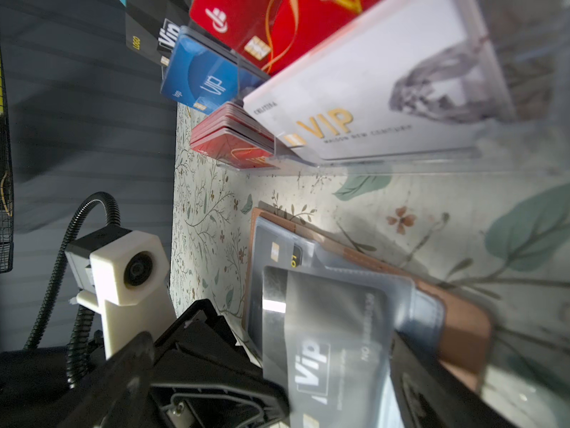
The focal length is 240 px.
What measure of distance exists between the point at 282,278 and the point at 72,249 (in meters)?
0.115

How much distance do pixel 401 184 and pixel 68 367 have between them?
239 millimetres

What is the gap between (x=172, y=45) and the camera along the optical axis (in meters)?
0.144

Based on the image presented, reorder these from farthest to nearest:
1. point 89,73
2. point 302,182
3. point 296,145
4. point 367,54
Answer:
point 89,73, point 302,182, point 296,145, point 367,54

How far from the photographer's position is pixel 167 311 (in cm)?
16.7

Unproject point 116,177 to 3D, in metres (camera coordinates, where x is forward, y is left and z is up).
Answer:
(0.554, 0.405, 0.083)

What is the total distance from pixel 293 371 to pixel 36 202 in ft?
2.149

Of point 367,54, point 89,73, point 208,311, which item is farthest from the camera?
point 89,73

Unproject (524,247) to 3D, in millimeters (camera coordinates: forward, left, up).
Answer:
(72, -68, -9)

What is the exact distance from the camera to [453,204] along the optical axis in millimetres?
86

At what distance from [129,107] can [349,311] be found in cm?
64.6

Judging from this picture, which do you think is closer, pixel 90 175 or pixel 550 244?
pixel 550 244

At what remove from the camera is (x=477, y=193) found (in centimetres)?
8.1

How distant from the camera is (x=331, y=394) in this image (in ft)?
0.374

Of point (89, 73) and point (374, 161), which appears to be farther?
point (89, 73)

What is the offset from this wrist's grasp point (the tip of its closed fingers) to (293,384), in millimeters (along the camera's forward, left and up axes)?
(26, -10, -31)

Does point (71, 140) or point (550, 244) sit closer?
point (550, 244)

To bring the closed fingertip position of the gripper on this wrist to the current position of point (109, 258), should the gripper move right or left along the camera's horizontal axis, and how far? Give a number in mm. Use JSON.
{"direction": "left", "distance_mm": 84}

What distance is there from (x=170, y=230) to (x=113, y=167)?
19.8 centimetres

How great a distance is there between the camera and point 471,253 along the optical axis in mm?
82

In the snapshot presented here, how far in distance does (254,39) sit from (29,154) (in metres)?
0.635

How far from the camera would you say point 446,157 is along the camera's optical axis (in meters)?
0.080

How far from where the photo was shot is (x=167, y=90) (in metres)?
0.161

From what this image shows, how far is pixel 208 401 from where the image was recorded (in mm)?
148

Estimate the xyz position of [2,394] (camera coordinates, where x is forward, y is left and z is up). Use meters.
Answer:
(0.139, 0.173, -0.103)

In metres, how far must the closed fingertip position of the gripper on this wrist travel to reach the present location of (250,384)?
0.050

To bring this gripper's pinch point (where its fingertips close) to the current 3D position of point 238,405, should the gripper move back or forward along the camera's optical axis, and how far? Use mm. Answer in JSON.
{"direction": "forward", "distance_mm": 48}
